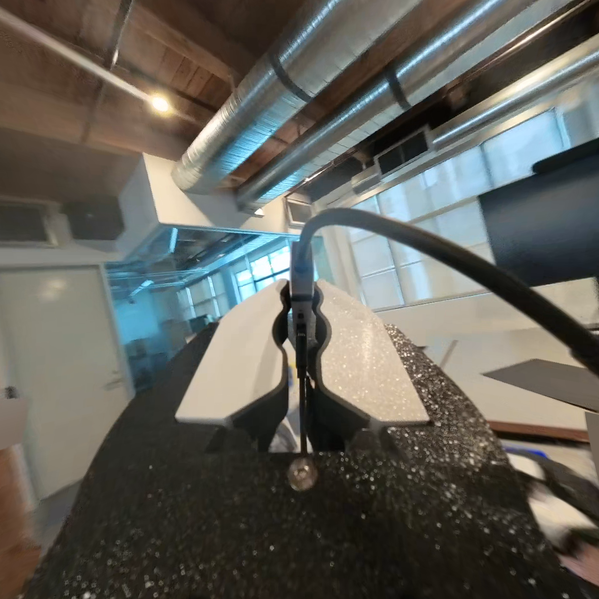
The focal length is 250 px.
Prompt: Distance from the spot at <21, 216> to the spot at <188, 39>, in m? Return JSON.
Response: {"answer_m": 2.64}

Prompt: Distance from the spot at <589, 163> to the spot at <299, 217>, in m? Return JSON.
Response: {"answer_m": 3.27}

Prompt: Distance from the spot at <0, 461> to the spot at <219, 84>, in m? Return JSON.
Response: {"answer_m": 3.28}

Prompt: how far away is the spot at <524, 401> from the camera in this shot
(in m) Return JSON.
Response: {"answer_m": 0.89}

Prompt: Where along the depth axis is the spot at <589, 163>, counting from the camera, in m? Return JSON.
Response: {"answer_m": 1.97}

Prompt: Depth to the spot at <188, 39>, please. (in m) Return JSON.
Response: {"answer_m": 1.68}

Prompt: In terms of depth, which comes first from the camera: the spot at <299, 217> or the spot at <0, 461>? Return JSON.
Response: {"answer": "spot at <0, 461>"}

